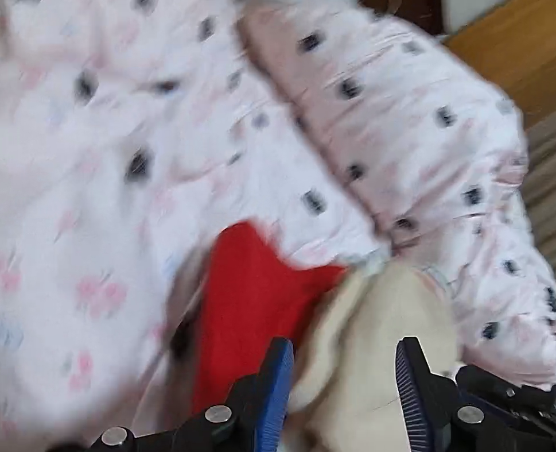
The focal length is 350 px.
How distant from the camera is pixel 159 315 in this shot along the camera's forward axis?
0.189m

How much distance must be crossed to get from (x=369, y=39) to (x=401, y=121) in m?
0.128

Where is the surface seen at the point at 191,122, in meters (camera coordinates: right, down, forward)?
(-0.077, -0.091, 0.293)

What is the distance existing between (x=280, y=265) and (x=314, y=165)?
0.268 metres

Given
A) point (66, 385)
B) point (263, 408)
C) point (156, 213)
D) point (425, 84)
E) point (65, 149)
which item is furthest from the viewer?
point (425, 84)

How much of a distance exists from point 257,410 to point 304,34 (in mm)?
475

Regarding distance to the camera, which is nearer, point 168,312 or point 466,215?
point 168,312

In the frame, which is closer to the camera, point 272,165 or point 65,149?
point 65,149

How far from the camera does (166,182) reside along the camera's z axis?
0.243 meters

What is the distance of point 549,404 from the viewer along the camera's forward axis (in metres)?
0.128

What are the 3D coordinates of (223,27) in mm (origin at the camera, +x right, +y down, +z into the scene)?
(-88, -284, 445)

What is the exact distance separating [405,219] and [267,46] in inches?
12.91

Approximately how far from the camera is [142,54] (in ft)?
0.918

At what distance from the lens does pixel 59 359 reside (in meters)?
0.133

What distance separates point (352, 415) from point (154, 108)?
0.259m

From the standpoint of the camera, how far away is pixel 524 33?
43.82 inches

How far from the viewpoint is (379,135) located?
0.451m

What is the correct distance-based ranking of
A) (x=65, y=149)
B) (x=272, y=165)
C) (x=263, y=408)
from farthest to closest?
(x=272, y=165) > (x=65, y=149) > (x=263, y=408)

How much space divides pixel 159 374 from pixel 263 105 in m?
0.362

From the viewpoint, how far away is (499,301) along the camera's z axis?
1.349ft

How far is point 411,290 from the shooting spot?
21.1 cm

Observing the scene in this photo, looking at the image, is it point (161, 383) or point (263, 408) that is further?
point (161, 383)

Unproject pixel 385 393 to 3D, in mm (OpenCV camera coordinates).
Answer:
(56, 89, 167)
